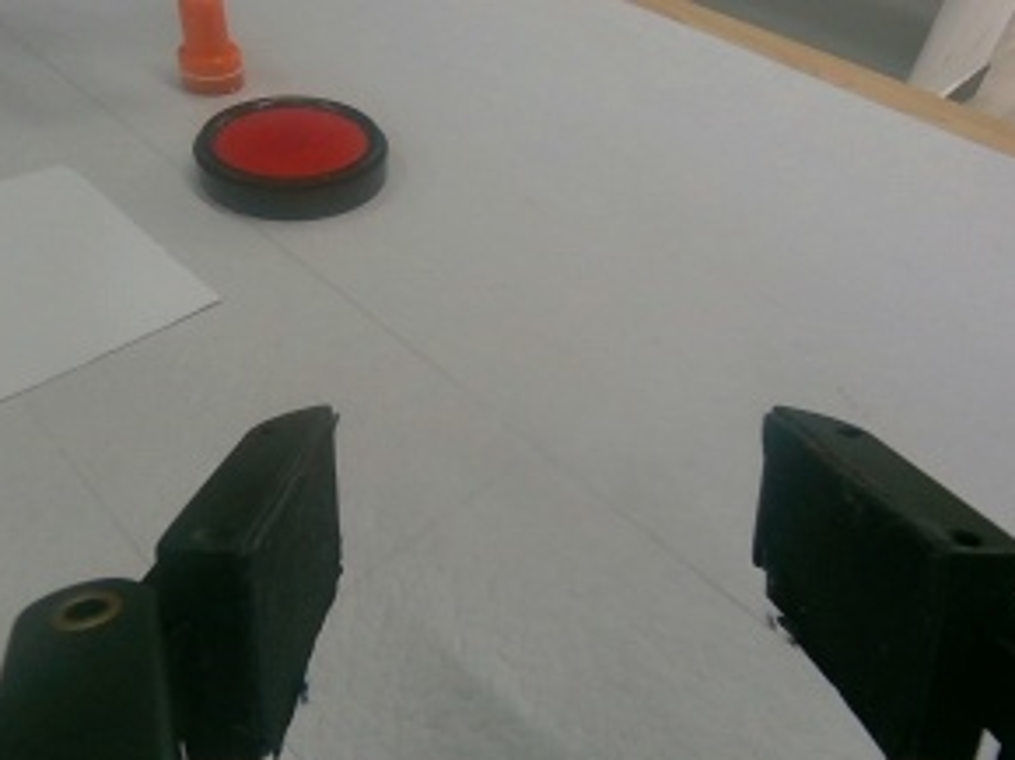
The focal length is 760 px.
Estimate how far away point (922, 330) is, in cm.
24.8
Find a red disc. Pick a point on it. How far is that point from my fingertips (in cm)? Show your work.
Where the fingertips would meet: at (542, 463), depth ≈ 11.2 cm
Red disc: at (288, 141), depth ≈ 27.6 cm
Forward = object depth - fingertip depth = 27.6 - 11.2 = 16.4 cm
Right of the fingertips ≈ -7.9 cm
Down from the fingertips ≈ -10.7 cm
Distance = sqrt(forward^2 + right^2 + down^2) = sqrt(16.4^2 + (-7.9)^2 + (-10.7)^2) = 21.1 cm
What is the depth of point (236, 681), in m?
0.070
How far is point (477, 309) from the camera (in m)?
0.237
